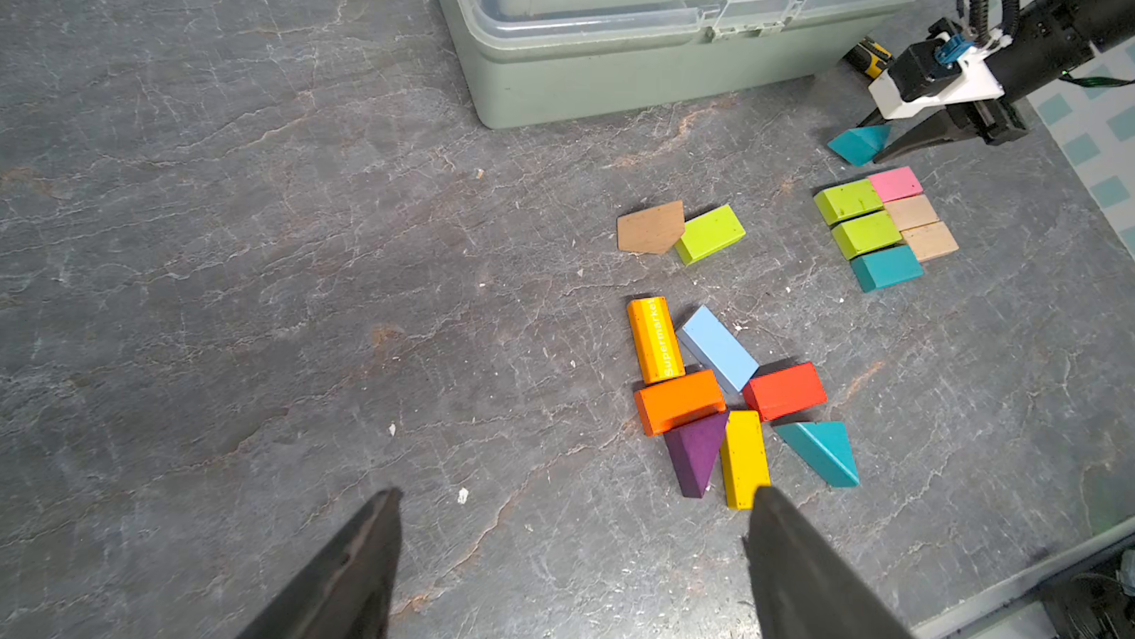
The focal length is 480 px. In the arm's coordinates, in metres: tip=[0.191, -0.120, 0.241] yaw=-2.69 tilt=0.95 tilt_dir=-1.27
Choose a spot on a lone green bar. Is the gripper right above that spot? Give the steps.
Lone green bar: at (712, 231)
Spot straight below the gripper: (496, 513)
Offset right in the picture ~ 0.164 m
Offset up in the picture ~ 0.196 m
Picture right, in the arm's axes = (cos(yaw), sin(yaw)) = (cos(-2.69), sin(-2.69)) = (-0.900, -0.436)
Picture up, in the arm's axes = (-sin(yaw), cos(yaw)) = (0.436, -0.900)
Move = offset right * picture right + offset up * picture up = 0.164 * (-0.900, -0.436) + 0.196 * (0.436, -0.900) = (-0.062, -0.248) m
Target = tip + move = (0.191, -0.120) + (-0.062, -0.248) = (0.129, -0.368) m
Distance to move = sqrt((-0.062)**2 + (-0.248)**2) = 0.256 m
Lined up (within 0.02 m)? 0.256 >= 0.02, so no
